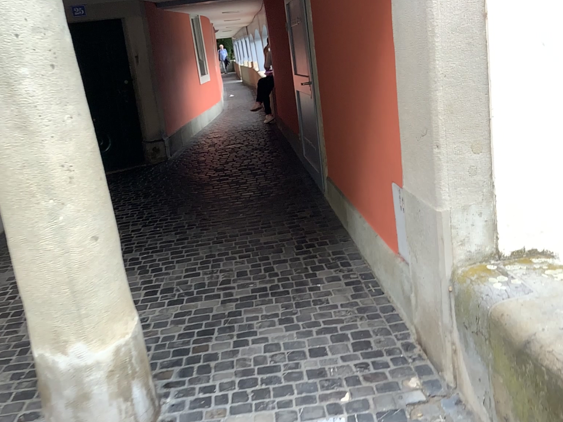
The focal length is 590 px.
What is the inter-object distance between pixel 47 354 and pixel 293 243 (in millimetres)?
2161

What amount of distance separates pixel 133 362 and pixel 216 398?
0.41m

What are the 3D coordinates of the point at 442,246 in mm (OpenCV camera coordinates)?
(642, 143, 2348)

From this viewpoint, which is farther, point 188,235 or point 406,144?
point 188,235

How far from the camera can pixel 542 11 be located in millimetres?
2098

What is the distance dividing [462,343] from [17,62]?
6.28 feet

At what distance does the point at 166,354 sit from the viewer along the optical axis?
2.98 metres

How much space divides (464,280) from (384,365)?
0.67 m

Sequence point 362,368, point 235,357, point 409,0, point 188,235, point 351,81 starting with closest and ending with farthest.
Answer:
point 409,0, point 362,368, point 235,357, point 351,81, point 188,235

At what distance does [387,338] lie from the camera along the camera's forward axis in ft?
9.45

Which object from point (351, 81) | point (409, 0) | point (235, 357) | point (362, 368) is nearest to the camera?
point (409, 0)

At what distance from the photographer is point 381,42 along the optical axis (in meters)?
2.77

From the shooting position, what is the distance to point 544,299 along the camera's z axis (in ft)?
6.36

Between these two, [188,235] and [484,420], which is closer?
[484,420]

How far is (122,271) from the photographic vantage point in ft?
7.75

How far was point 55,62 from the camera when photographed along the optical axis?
6.73 feet

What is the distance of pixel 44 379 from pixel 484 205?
1.94 m

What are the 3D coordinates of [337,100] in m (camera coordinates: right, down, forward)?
(0.40, -0.79, 4.19)

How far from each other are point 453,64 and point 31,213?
63.3 inches

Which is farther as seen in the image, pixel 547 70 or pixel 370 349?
pixel 370 349

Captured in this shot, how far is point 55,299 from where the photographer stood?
7.35 feet

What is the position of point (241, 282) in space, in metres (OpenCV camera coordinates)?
(-0.25, 0.45, 3.71)

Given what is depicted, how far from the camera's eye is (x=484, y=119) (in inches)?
87.2
